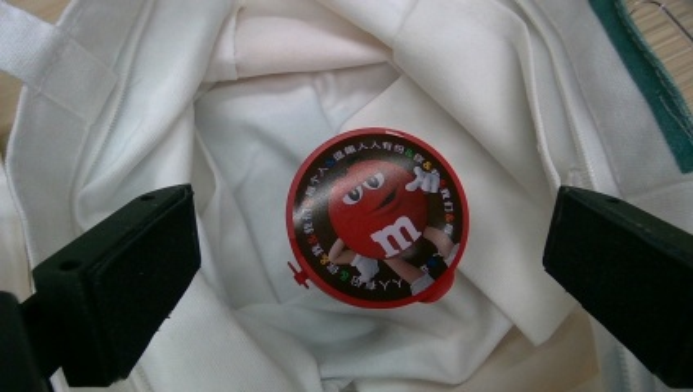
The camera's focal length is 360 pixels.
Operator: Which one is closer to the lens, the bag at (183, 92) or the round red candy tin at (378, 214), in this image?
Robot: the round red candy tin
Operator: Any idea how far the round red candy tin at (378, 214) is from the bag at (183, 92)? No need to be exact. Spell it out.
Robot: five inches
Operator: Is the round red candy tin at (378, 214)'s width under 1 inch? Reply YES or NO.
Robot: NO
